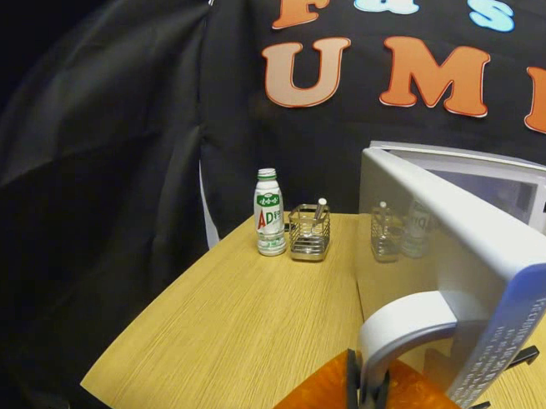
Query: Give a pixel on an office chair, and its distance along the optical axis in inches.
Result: I can't answer that: there isn't an office chair in the photo.
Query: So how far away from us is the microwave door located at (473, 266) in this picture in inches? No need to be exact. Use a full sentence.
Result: Relative to the camera, the microwave door located at (473, 266) sits at a depth of 3 inches.
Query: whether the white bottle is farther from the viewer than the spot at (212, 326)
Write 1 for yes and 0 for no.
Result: 1
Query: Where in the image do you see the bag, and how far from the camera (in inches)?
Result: This photo doesn't show any bag.
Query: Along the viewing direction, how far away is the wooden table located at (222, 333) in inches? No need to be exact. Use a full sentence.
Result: From the lens, the wooden table located at (222, 333) is about 13 inches away.
